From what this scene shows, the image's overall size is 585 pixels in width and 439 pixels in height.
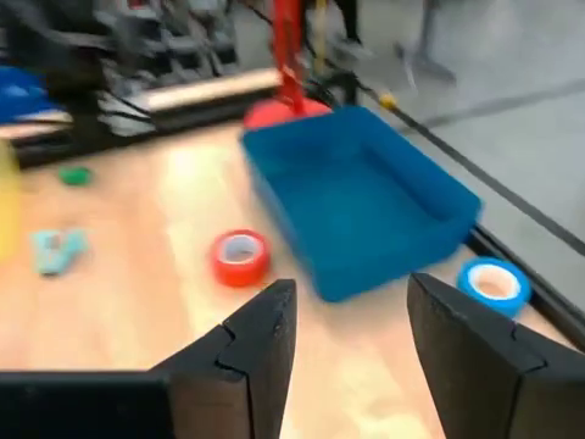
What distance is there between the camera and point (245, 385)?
0.056m

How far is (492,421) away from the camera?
0.210 feet

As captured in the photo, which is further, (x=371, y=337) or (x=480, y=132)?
(x=480, y=132)

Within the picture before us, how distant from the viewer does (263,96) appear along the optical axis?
717 mm

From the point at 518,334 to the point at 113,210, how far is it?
1.709 feet

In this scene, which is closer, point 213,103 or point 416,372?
point 416,372

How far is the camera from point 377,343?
1.144 ft

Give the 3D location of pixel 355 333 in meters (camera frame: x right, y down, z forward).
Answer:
(0.058, 0.104, 0.358)

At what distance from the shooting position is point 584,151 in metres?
2.060

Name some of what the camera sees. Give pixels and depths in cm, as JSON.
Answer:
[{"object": "red roll", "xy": [240, 257], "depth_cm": 42.9}, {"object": "blue roll", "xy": [492, 283], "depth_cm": 37.0}]

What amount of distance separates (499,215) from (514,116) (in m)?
1.049

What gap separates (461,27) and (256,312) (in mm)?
4563

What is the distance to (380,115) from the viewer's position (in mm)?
2473

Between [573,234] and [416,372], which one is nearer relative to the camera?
[416,372]

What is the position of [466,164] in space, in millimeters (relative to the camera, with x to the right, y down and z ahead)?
(910, -289, 2020)

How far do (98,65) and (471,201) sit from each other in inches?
16.61

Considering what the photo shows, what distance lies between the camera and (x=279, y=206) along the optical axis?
405mm

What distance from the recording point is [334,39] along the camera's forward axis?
340.3 cm
